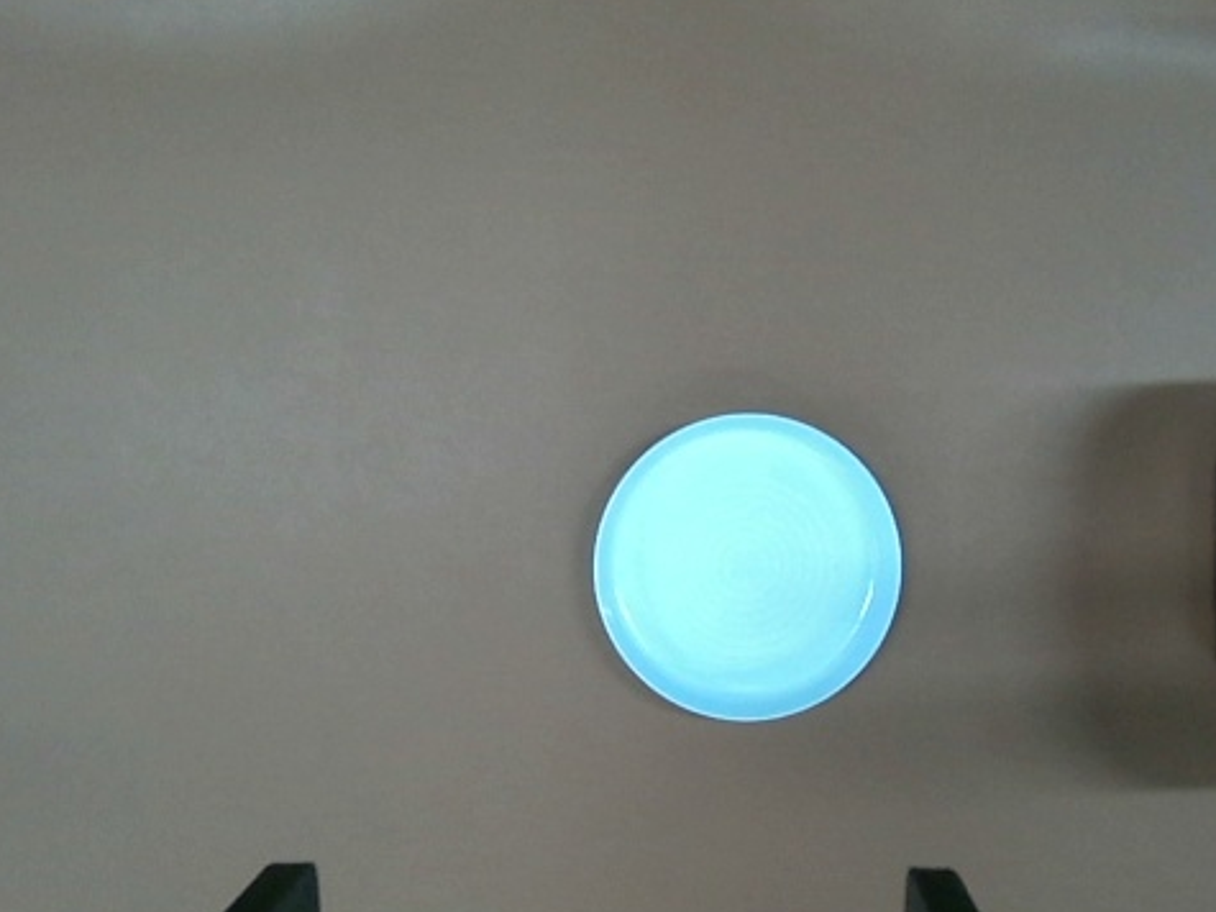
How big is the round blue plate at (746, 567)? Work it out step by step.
Actual size ≈ 18.7 cm
Edge pixels: (748, 413), (748, 721)
Size in the image = 721 − 413 = 308 px
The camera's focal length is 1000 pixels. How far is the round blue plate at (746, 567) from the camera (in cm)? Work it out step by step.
Depth = focal length × actual size ÷ size in the image = 1000 × 18.7 ÷ 308 = 60.7 cm
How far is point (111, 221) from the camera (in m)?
0.60
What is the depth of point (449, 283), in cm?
60.5
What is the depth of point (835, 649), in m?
0.61
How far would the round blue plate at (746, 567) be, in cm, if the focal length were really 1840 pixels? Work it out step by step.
Depth = focal length × actual size ÷ size in the image = 1840 × 18.7 ÷ 308 = 111.7 cm
